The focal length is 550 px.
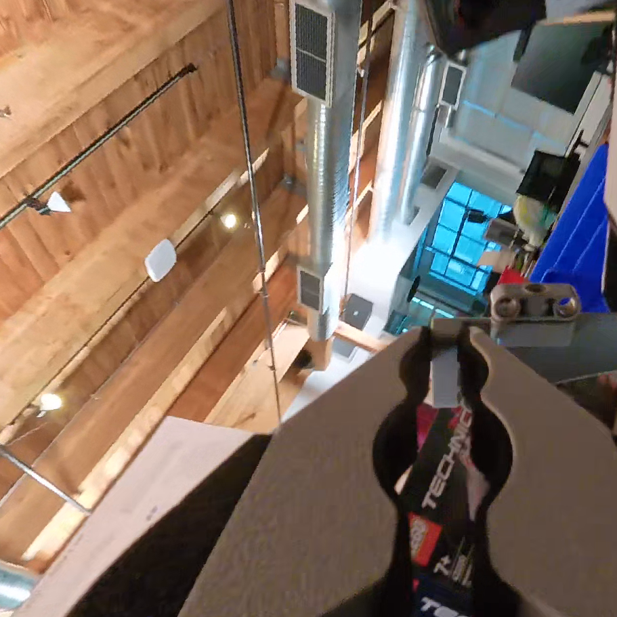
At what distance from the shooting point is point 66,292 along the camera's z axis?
398.2 cm

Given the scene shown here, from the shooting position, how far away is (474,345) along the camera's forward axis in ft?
0.394

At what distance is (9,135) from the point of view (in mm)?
2935

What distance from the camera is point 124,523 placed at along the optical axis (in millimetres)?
674

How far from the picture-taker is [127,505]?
0.698 metres

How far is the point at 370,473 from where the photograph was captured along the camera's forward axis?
0.085 m

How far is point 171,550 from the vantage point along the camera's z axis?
0.255 ft

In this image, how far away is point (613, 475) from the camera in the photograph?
75 mm
